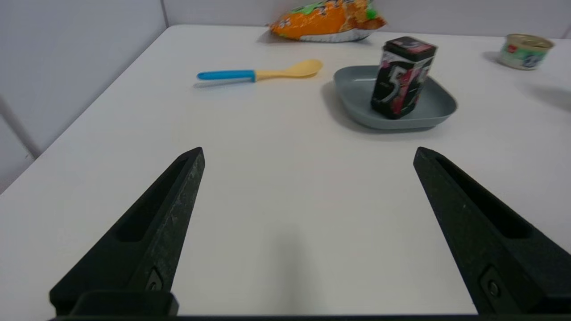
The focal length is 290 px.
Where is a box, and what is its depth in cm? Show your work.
Position in the image: (402, 76)
Opposite edges: (379, 70), (423, 85)
Span in pixels = √((423 - 379)² + (85 - 70)²) = 46 px
Physical span ≈ 5.1 cm
Distance = focal length · physical span / span in pixels = 290 · 5.1 / 46 = 32.2 cm
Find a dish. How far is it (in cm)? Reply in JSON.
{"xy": [357, 85], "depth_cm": 39.2}
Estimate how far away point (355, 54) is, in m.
0.491
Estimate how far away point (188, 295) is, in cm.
18.2
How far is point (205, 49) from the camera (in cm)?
49.0
